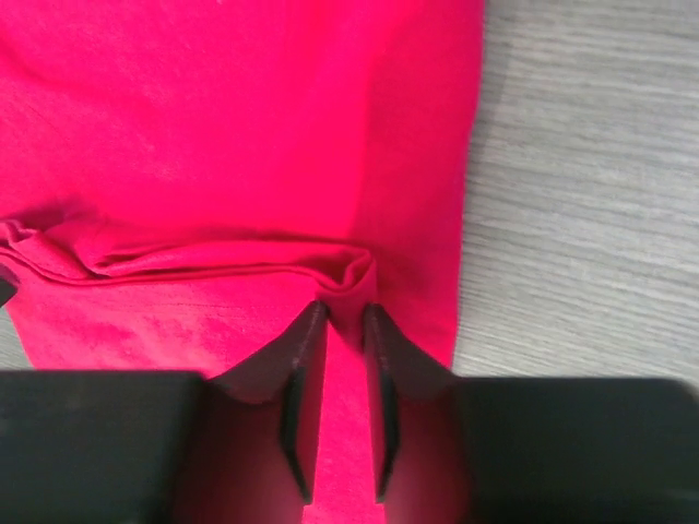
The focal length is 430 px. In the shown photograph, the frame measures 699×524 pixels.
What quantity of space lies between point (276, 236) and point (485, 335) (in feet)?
0.277

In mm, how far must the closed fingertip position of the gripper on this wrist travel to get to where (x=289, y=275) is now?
24

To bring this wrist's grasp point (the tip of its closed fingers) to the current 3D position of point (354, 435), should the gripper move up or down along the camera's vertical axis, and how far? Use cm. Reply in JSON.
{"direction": "down", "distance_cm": 5.5}

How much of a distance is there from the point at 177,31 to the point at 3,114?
0.091 meters

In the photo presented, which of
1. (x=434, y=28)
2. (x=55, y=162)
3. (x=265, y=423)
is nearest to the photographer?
(x=265, y=423)

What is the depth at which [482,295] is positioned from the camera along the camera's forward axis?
15.1cm

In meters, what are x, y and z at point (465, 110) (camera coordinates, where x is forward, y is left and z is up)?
(0.123, -0.033, 0.044)

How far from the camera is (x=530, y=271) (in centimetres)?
14.2

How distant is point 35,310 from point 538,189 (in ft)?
0.777

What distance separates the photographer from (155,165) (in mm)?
158

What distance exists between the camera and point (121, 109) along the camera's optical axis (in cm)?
15.2

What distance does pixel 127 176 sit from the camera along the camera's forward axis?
164 mm

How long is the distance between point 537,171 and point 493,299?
4.6cm

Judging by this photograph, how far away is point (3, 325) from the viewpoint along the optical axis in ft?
0.824

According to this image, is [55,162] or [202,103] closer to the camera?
[202,103]

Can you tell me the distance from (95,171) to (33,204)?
0.047 meters

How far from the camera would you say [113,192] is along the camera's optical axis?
6.70 inches

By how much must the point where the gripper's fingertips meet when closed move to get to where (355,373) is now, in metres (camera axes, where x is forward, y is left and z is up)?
(0.017, -0.004, -0.026)

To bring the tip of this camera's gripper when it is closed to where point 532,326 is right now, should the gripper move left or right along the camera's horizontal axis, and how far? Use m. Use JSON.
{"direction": "right", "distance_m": 0.066}

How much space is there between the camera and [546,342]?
0.150 metres

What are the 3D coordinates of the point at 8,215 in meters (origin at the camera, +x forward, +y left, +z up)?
(0.195, 0.158, 0.021)

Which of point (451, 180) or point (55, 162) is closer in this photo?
point (451, 180)

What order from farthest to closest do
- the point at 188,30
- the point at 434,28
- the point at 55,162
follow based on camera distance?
1. the point at 55,162
2. the point at 188,30
3. the point at 434,28

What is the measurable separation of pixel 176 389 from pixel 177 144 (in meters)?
0.138

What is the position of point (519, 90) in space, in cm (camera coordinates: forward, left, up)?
(12.2, -4.8, 4.9)

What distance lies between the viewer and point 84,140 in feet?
0.534

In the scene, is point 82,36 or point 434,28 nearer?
point 434,28
